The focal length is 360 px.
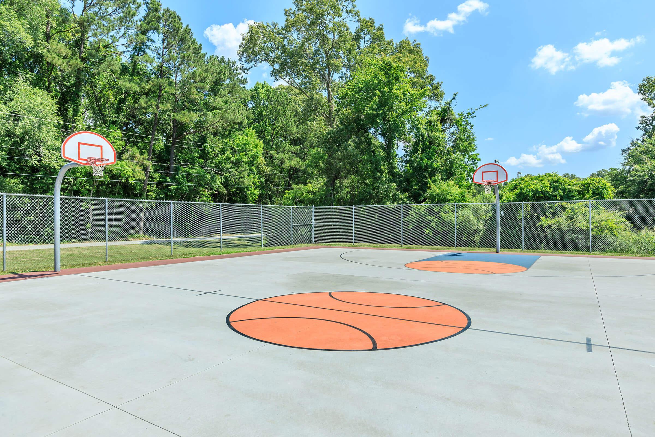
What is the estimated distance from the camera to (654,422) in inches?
88.4

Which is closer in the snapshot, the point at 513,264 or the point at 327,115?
the point at 513,264

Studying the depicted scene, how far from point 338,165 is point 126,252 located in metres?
12.9

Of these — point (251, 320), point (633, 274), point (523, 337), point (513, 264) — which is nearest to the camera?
point (523, 337)

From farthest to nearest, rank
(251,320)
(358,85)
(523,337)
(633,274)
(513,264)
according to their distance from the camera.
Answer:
(358,85) > (513,264) > (633,274) > (251,320) > (523,337)

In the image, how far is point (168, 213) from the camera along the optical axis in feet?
82.0

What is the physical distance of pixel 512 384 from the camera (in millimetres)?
2797

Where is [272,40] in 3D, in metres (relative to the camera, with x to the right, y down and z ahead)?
(-4.62, -14.92, 30.02)

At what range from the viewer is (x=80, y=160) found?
10102 millimetres

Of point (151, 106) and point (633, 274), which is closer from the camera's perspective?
point (633, 274)

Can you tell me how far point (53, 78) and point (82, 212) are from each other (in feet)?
33.1

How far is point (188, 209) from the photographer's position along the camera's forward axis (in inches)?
1126

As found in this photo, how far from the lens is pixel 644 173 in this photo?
16.5m

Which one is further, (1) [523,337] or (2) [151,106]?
(2) [151,106]

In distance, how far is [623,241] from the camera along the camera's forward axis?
13531 millimetres

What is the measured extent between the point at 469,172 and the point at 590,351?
771 inches

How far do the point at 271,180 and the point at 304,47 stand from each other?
11.9m

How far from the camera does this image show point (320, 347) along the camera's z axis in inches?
144

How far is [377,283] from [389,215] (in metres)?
11.9

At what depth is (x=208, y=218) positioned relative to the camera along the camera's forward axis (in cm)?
2417

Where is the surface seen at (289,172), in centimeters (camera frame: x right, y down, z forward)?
(-366, -445, 3456)

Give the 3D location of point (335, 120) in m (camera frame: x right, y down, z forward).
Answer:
(0.60, -7.82, 28.41)

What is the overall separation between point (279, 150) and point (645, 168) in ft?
86.1
